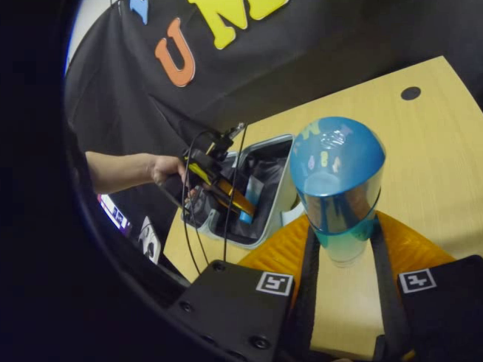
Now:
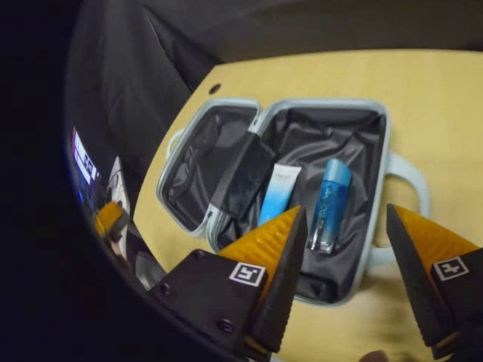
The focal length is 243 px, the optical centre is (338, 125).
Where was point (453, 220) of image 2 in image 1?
hidden
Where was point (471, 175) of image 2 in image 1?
hidden
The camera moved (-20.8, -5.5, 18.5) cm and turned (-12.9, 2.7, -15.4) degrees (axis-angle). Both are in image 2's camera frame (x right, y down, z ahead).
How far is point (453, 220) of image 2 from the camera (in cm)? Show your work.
Same point in image 1: hidden, so can't triangulate
Depth ~ 29.4 cm
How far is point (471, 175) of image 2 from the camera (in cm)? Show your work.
Same point in image 1: hidden, so can't triangulate
Depth ~ 33.5 cm
